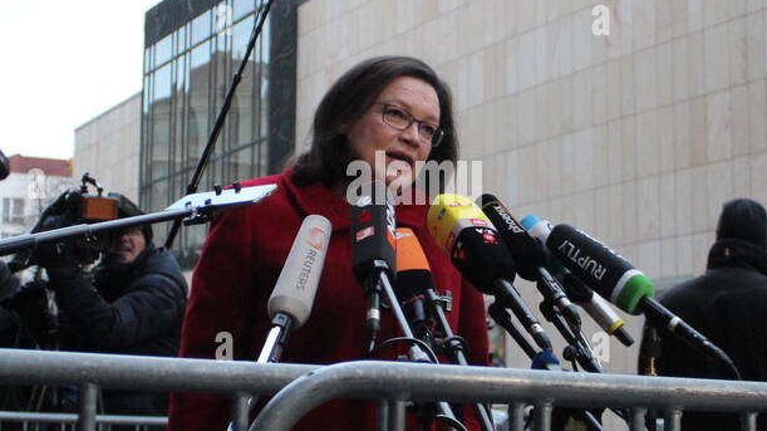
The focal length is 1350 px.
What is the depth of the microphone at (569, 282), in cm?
261.5
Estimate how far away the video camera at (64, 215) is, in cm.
350.6
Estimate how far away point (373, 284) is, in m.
2.678
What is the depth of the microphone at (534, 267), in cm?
263.3
